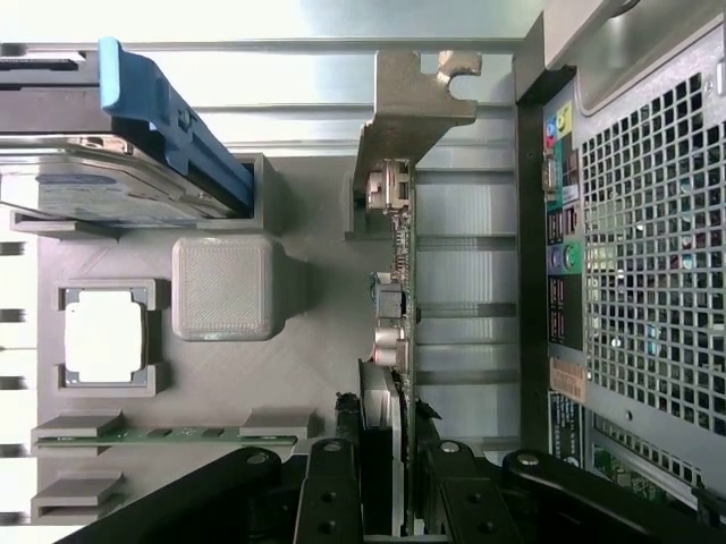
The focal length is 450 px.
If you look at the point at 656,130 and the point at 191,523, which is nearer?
the point at 191,523

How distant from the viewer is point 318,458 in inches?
3.87

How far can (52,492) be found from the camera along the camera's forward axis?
0.787ft

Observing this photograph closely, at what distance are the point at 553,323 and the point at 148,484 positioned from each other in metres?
0.24

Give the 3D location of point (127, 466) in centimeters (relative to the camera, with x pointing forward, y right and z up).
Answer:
(25.2, -13.4, -10.8)

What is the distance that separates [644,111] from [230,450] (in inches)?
9.93

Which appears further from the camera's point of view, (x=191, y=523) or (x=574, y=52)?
(x=574, y=52)

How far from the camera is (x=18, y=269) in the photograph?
265mm

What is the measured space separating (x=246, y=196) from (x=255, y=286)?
106mm

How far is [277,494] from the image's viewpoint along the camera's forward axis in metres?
0.10

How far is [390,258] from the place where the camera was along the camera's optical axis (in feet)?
0.86

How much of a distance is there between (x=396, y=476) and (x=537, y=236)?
176 millimetres

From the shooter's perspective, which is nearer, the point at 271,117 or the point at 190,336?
the point at 190,336

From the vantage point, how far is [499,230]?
0.883ft

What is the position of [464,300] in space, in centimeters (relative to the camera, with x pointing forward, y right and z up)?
(26.8, 6.1, -1.4)

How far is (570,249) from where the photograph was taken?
0.22 meters

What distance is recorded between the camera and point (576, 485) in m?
0.09

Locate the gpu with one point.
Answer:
(399,260)
